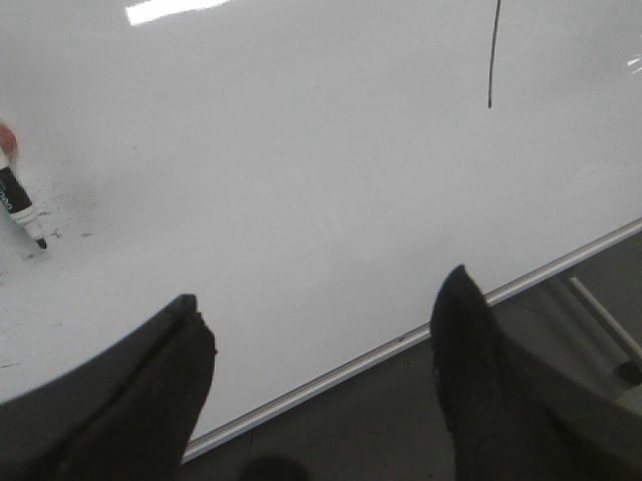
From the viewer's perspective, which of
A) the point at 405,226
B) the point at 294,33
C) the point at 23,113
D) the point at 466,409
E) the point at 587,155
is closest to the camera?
the point at 466,409

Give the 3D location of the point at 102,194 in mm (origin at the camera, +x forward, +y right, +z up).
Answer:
(350, -155, 17)

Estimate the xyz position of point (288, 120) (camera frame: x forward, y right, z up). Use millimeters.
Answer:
(384, -26, 76)

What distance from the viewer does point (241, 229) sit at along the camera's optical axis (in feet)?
1.306

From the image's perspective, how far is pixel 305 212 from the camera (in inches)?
16.36

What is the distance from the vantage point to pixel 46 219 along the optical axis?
341 mm

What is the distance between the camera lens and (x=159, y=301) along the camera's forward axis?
390mm

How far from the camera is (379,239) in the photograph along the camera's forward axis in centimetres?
45.3

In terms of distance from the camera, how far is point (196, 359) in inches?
4.27

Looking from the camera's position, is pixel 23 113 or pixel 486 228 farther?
pixel 486 228

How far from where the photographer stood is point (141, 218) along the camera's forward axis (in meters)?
0.365

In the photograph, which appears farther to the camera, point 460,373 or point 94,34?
point 94,34

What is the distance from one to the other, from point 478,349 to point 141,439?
0.205 feet

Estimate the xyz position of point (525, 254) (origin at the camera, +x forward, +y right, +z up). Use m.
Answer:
(0.523, 0.215, -0.038)

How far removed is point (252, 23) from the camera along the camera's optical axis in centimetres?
35.1

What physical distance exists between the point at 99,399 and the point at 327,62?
1.125 ft

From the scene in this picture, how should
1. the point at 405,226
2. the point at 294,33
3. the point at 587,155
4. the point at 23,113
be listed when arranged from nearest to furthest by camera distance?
the point at 23,113 < the point at 294,33 < the point at 405,226 < the point at 587,155

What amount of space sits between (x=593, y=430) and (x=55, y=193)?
350 millimetres

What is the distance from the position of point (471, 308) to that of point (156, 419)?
6.5cm

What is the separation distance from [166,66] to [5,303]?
0.656 ft

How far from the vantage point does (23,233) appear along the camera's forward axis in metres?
0.338

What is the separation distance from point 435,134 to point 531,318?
1.020m

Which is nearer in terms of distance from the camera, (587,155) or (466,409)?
(466,409)
